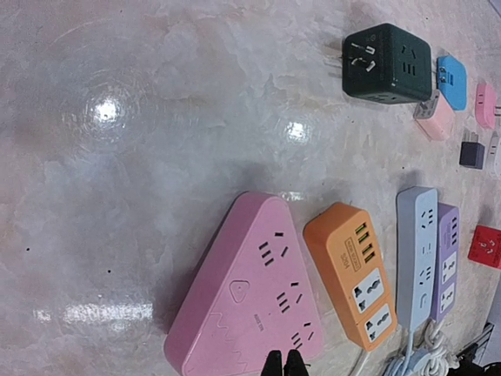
**Question:** open gripper how much for the orange power strip? Tell me briefly.
**Answer:** 5.5 cm or so.

**Question:** Of the plug at (433, 115) and the dark green cube adapter, which lies nearer to the camera? Answer in a sentence.
**Answer:** The dark green cube adapter is closer to the camera.

**Question:** How far does the orange power strip lie from the point of view of this shot? Answer in a sentence.
**Answer:** The orange power strip sits about 23.3 cm away.

